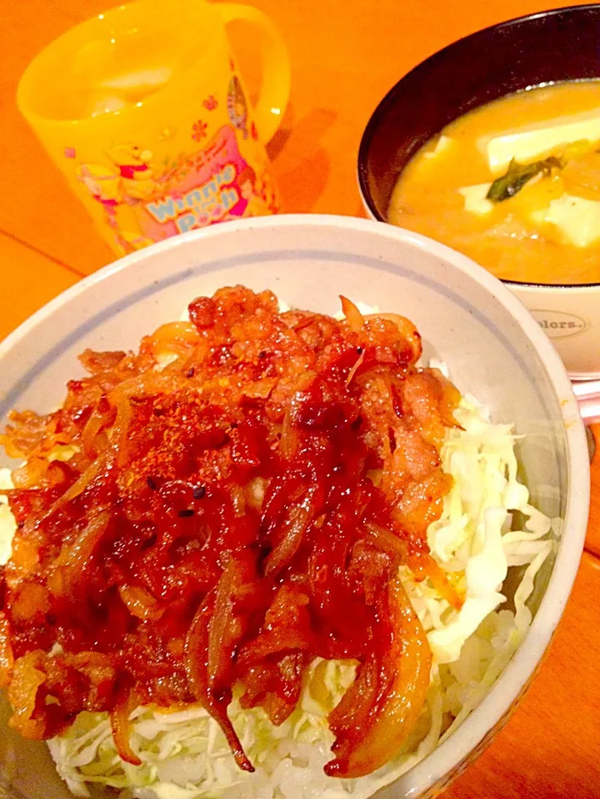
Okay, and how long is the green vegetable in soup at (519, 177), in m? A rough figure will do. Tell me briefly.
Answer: The longest visible dimension of the green vegetable in soup at (519, 177) is 0.03 m.
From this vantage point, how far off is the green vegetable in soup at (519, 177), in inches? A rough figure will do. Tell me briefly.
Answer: The distance between the lens and the green vegetable in soup at (519, 177) is 15 in.
